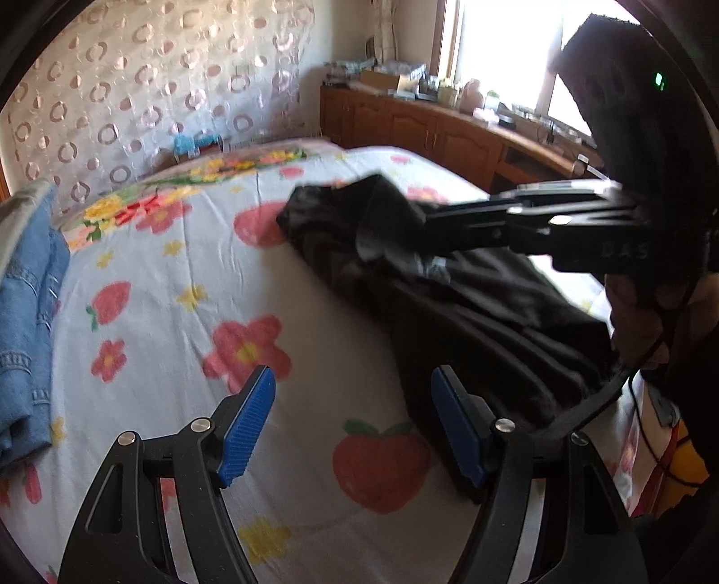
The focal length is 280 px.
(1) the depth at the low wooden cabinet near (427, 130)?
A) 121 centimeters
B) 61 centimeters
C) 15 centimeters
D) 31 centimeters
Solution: A) 121 centimeters
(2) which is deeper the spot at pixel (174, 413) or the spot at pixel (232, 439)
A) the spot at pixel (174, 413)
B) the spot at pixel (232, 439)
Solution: A) the spot at pixel (174, 413)
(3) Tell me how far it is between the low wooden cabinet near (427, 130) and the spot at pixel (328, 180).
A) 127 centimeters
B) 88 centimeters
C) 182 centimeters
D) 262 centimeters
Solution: A) 127 centimeters
